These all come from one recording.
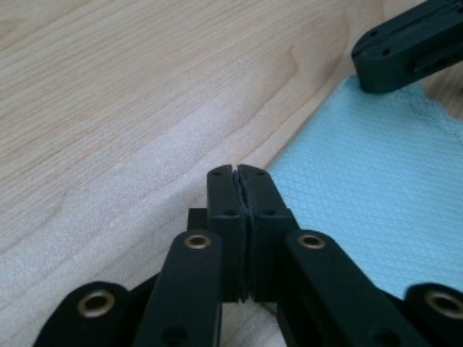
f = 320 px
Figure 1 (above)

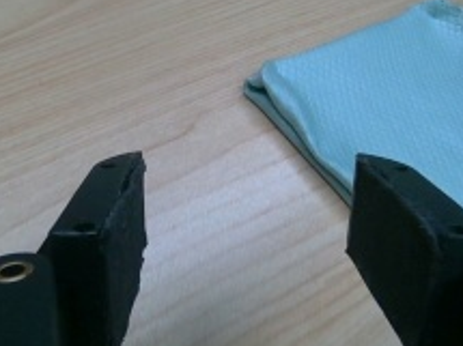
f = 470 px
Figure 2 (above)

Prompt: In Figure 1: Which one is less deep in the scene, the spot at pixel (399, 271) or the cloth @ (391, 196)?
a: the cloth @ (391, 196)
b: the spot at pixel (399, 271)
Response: b: the spot at pixel (399, 271)

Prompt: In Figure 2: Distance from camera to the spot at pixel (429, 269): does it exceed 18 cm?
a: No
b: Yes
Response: a: No

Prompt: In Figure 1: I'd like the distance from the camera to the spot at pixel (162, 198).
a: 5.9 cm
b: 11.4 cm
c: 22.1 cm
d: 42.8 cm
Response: b: 11.4 cm

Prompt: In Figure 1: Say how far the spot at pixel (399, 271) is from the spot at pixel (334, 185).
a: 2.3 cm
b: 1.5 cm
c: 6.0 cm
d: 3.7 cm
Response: d: 3.7 cm

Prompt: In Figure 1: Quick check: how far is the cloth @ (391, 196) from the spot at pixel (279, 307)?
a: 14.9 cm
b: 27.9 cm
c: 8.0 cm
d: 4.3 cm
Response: c: 8.0 cm

